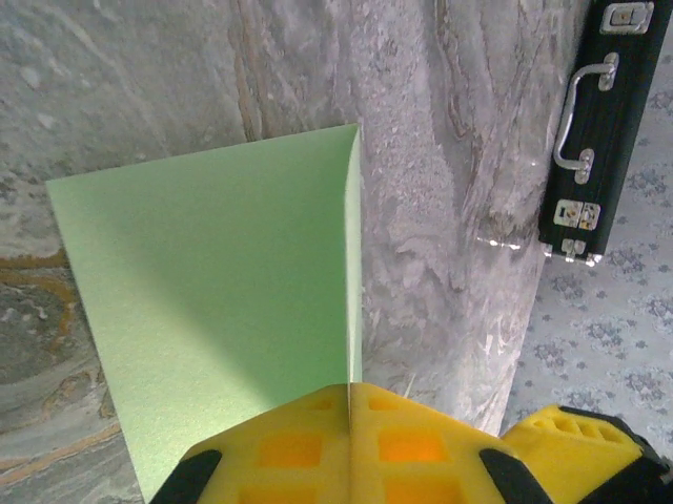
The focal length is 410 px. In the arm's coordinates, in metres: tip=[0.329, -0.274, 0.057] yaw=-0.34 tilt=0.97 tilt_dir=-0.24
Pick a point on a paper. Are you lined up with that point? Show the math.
Paper: pixel (209, 315)
Going straight down, the gripper lands at: (227, 349)
Offset right in the picture ~ -0.003 m
Offset up in the picture ~ 0.013 m
Picture right, in the arm's axes = (cos(yaw), sin(yaw)) = (cos(-0.34), sin(-0.34)) = (0.943, -0.333)
Picture up, in the arm's axes = (-sin(yaw), cos(yaw)) = (0.333, 0.943)
Move = offset right * picture right + offset up * picture up = -0.003 * (0.943, -0.333) + 0.013 * (0.333, 0.943) = (0.002, 0.013) m
Target = tip + move = (0.329, -0.274) + (0.002, 0.013) = (0.331, -0.261) m
Distance to move = sqrt(0.002**2 + 0.013**2) = 0.013 m
Lined up (within 0.02 m)? 0.013 < 0.02, so yes
